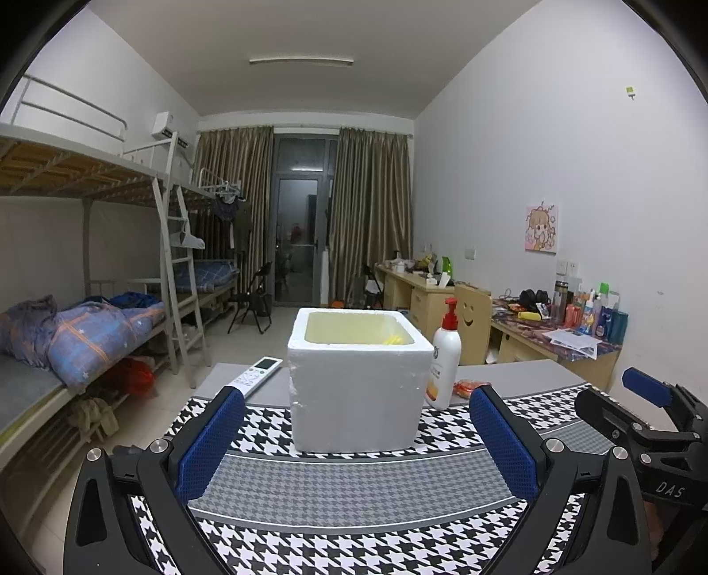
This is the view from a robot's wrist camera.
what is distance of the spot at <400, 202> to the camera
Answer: The spot at <400, 202> lies at roughly 378.4 cm from the camera.
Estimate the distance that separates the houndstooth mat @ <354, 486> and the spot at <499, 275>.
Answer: The estimated distance from the spot at <499, 275> to the houndstooth mat @ <354, 486> is 200.8 cm.
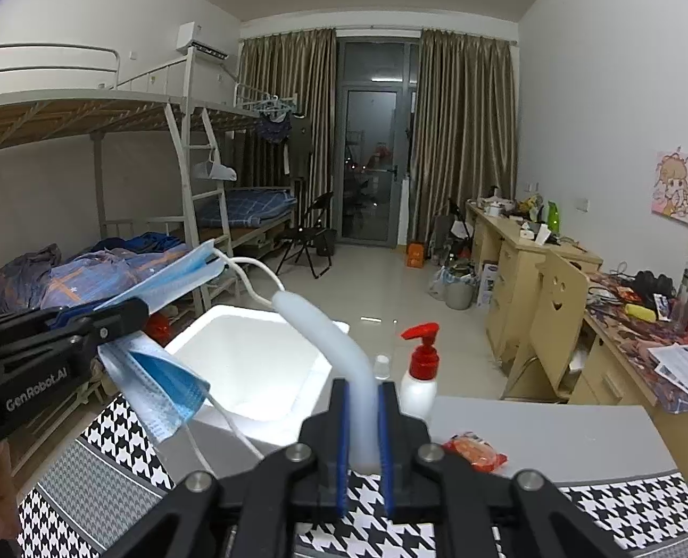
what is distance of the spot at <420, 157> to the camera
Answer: The spot at <420, 157> lies at roughly 340.6 cm from the camera.
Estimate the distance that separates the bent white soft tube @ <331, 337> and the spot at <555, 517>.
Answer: The estimated distance from the spot at <555, 517> to the bent white soft tube @ <331, 337> is 10.6 cm.
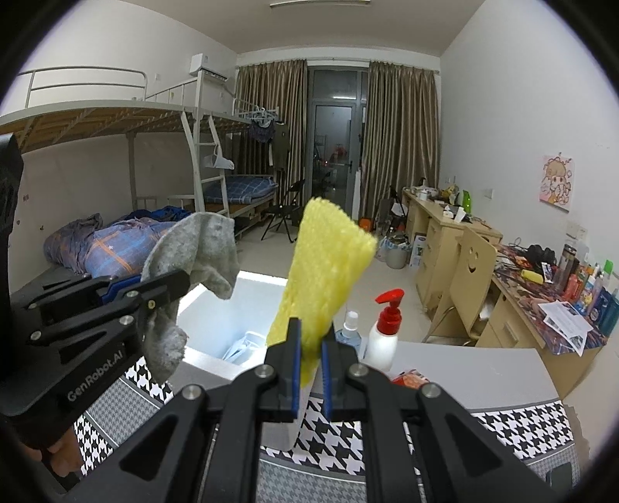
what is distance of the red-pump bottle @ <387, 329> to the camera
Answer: The red-pump bottle @ <387, 329> lies at roughly 25.6 cm from the camera.
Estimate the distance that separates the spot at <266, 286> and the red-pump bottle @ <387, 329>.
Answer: The estimated distance from the red-pump bottle @ <387, 329> to the spot at <266, 286> is 17.0 cm.
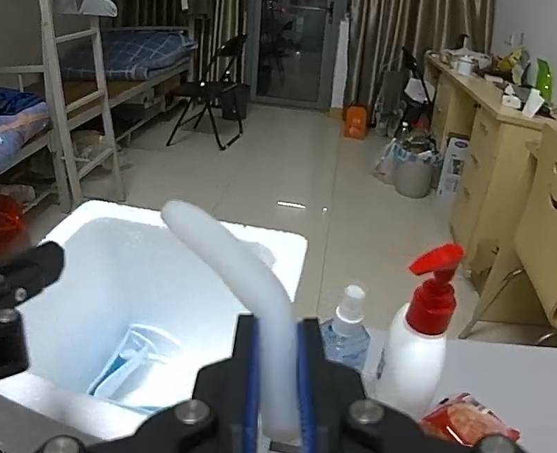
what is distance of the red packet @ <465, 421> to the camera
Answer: The red packet @ <465, 421> lies at roughly 31.5 cm from the camera.
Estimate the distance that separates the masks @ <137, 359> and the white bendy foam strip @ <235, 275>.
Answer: The estimated distance from the white bendy foam strip @ <235, 275> to the masks @ <137, 359> is 25.4 cm.
